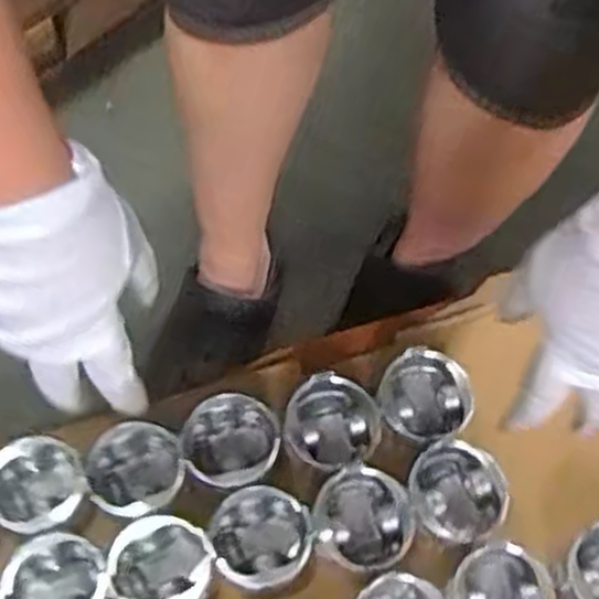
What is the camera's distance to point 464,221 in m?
0.781

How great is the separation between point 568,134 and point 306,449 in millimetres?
308

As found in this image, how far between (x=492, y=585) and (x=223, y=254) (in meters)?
0.384

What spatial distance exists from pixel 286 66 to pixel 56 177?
15.16 inches

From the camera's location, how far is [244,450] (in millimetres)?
674

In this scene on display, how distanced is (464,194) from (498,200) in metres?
0.029

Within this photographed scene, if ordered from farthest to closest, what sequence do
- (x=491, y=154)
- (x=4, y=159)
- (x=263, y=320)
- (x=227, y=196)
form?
1. (x=263, y=320)
2. (x=227, y=196)
3. (x=491, y=154)
4. (x=4, y=159)

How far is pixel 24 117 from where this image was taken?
1.078ft

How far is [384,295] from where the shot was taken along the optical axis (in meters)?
1.010

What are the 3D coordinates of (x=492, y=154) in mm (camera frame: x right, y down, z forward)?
(154, -116, 702)

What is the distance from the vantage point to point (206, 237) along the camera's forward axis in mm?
830

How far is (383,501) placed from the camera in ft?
2.120

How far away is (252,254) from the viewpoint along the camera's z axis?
84.6cm

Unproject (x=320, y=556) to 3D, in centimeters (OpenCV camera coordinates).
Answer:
(1.5, 19.0, 64.3)

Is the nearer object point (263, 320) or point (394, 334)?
point (394, 334)

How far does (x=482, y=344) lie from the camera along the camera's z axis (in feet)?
2.374

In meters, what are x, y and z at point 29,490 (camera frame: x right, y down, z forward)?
(-0.207, 0.146, 0.655)

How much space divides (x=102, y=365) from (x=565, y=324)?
23.1 centimetres

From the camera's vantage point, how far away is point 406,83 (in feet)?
3.075

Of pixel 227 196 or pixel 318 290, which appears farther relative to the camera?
pixel 318 290

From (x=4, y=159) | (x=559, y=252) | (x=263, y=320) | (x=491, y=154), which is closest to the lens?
(x=4, y=159)

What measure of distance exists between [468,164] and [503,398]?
19.3 cm

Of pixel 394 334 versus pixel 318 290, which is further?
pixel 318 290
